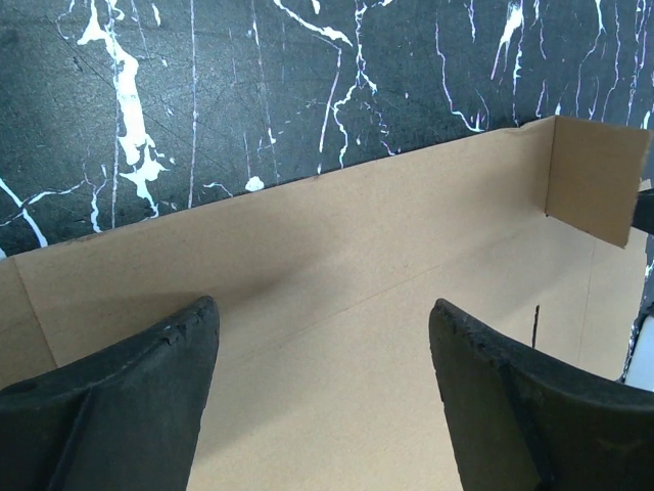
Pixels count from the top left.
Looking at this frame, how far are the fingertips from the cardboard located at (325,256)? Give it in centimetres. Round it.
3 cm.
